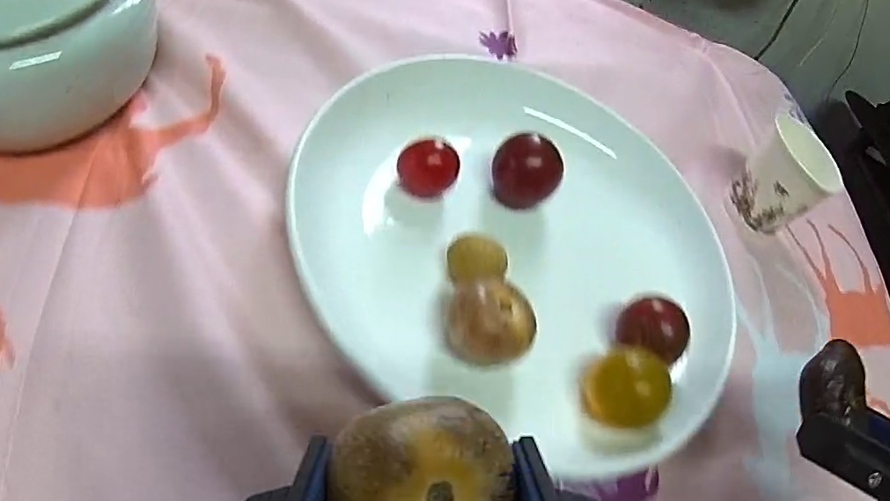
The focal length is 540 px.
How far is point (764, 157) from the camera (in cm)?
32.4
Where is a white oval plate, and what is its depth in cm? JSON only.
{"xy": [596, 122], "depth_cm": 33.3}
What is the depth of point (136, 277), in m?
0.22
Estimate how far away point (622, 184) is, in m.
0.33
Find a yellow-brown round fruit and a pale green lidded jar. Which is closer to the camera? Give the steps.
Yellow-brown round fruit: pixel (421, 484), depth ≈ 10.0 cm
Pale green lidded jar: pixel (47, 43), depth ≈ 19.1 cm
Comparison: 10.0 < 19.1
Closer: yellow-brown round fruit
